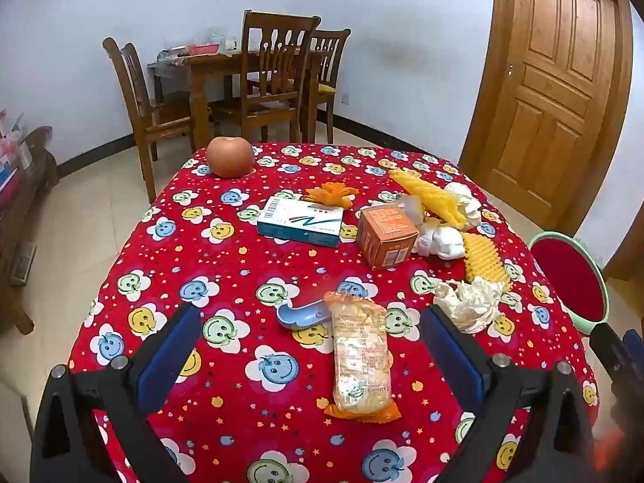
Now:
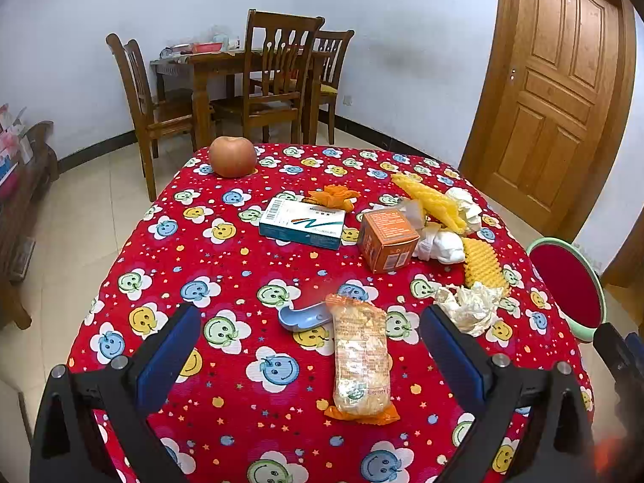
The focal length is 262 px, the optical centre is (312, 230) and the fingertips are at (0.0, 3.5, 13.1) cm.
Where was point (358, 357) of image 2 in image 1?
[357, 354]
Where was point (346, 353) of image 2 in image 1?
[345, 350]
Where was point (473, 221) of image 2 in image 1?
[473, 215]
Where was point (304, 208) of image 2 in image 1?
[302, 206]
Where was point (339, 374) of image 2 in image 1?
[339, 371]
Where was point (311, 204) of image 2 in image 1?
[309, 202]
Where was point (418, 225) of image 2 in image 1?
[417, 221]
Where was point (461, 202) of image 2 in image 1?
[460, 197]
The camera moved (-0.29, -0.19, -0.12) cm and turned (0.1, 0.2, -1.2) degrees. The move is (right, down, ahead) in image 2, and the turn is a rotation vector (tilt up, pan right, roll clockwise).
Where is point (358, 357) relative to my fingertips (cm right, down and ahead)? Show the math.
In image 1: (357, 354)
Lens distortion: too large to triangulate
Depth by eye ≈ 16.5 cm
Right of the camera ≈ 3.2 cm
Down from the camera ≈ 8.8 cm
From the fingertips = (right, down, depth) - fingertips = (3.2, 8.8, 16.5) - (0.0, 3.5, 13.1) = (3.2, 5.3, 3.4) cm
Between the fingers? no
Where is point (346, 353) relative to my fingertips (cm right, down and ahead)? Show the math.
In image 1: (345, 350)
Lens distortion: small
With the camera's turn undone = (345, 350) rotated by (-0.1, -0.2, 1.2) degrees = (342, 351)
Shift in x = 342 - 346 = -4 px, too small to triangulate
Depth by eye ≈ 16.7 cm
Right of the camera ≈ 2.3 cm
Down from the camera ≈ 8.5 cm
From the fingertips = (right, down, depth) - fingertips = (2.3, 8.5, 16.7) - (0.0, 3.5, 13.1) = (2.3, 5.0, 3.6) cm
Between the fingers? no
